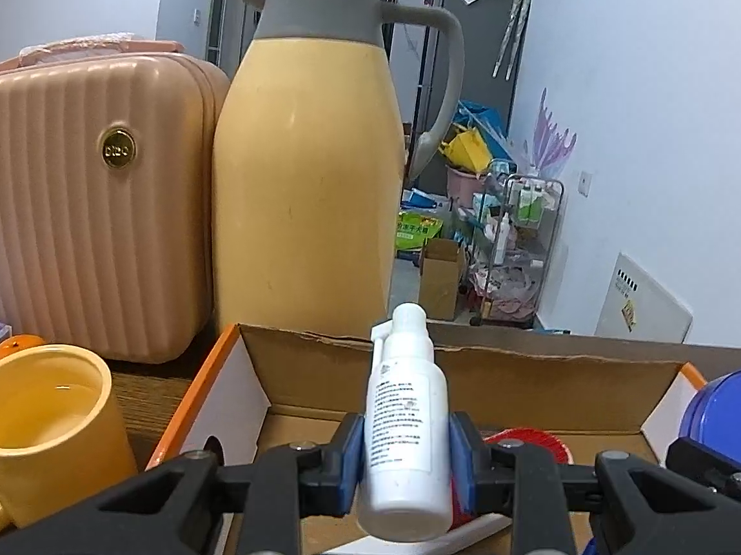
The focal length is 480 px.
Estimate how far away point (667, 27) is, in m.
1.085
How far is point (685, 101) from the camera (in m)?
1.045
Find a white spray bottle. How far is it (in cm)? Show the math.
Pixel: (407, 430)
Edges: (364, 423), (449, 423)
Apparent size = 449 - 364 = 85 px
Physical size ~ 2.5 cm
Depth = focal length * physical size / apparent size = 480 * 2.5 / 85 = 14.1 cm
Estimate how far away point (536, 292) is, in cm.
205.9
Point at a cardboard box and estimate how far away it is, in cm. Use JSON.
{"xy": [462, 376], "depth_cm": 31.6}
